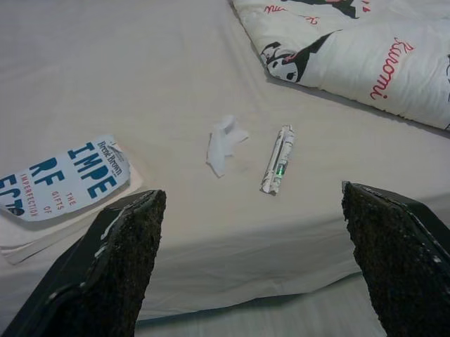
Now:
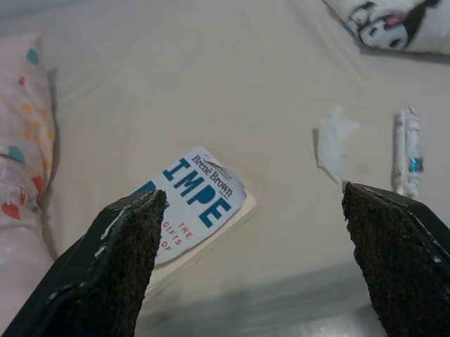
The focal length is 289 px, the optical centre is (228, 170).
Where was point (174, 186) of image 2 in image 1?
[74, 164]
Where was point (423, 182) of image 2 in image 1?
[283, 182]
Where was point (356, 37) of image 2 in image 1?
[265, 68]
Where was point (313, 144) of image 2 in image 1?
[206, 144]
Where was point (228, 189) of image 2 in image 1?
[119, 169]
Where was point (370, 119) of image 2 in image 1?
[258, 131]
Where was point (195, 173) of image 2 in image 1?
[97, 155]
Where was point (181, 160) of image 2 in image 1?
[88, 144]
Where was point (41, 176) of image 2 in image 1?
out of view
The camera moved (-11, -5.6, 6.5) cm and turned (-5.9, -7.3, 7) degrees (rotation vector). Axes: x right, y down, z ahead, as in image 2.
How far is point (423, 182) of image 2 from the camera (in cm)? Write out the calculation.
Match in image 1: (283, 182)
Lens distortion: small
Corrected for the turn = (283, 182) rotated by (5.9, 7.3, -7) degrees = (322, 143)
Parallax in x = 322 - 423 = -101 px
Pixels from centre = 322 - 228 = 94 px
Depth = (focal length * move right - pixels from centre * move ahead) / parallax = (289 * (-11) - 94 * 6.5) / (-101) = (-3179 - 611) / (-101) = -3790 / (-101) = 37.5 cm
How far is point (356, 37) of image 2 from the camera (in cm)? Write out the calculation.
Match in image 1: (265, 68)
Lens distortion: small
Corrected for the turn = (265, 68) rotated by (5.9, 7.3, -7) degrees = (290, 24)
Parallax in x = 290 - 356 = -66 px
Pixels from centre = 290 - 228 = 62 px
Depth = (focal length * move right - pixels from centre * move ahead) / parallax = (289 * (-11) - 62 * 6.5) / (-66) = (-3179 - 403) / (-66) = -3582 / (-66) = 54.3 cm
